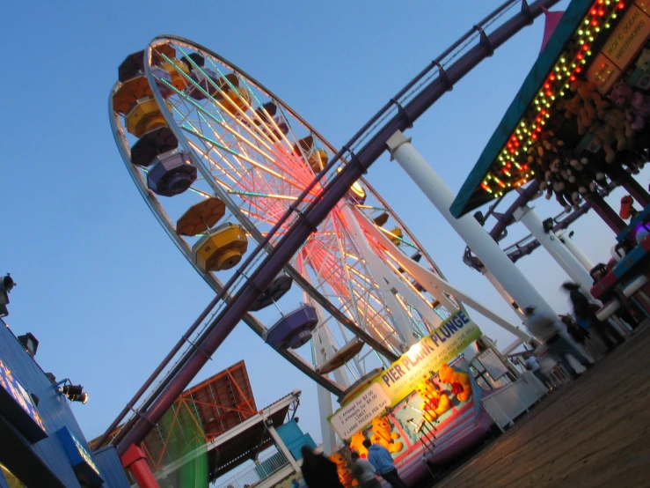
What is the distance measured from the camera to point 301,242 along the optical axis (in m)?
16.9

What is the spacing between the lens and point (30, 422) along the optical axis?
17.7 ft

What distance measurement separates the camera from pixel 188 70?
20.7 meters

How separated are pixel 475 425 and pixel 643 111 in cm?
624

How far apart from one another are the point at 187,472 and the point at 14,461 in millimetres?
13561

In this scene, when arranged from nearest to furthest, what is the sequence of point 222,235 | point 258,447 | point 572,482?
point 572,482, point 222,235, point 258,447

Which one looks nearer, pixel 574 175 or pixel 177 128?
pixel 574 175

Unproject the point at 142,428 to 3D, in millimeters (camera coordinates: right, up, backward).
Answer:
(-5340, -5378, -16109)

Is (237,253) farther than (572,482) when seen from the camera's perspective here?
Yes

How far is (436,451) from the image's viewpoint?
10.7 metres

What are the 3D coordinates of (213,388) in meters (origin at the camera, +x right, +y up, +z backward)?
(-6.05, -7.84, -29.91)

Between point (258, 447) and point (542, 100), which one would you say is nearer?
point (542, 100)

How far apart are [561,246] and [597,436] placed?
71.1ft

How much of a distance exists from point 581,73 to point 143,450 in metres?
15.1

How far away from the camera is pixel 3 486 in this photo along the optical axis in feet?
17.5

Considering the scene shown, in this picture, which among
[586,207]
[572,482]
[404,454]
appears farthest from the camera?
[586,207]

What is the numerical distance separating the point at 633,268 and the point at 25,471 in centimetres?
904

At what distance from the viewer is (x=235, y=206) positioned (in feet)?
51.0

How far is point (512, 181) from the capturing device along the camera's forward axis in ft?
35.3

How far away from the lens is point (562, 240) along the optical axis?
84.4ft

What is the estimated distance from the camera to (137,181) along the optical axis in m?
18.5

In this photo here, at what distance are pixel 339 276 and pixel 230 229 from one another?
5666 millimetres

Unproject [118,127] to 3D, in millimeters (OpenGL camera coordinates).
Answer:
(-7472, 4213, -19953)
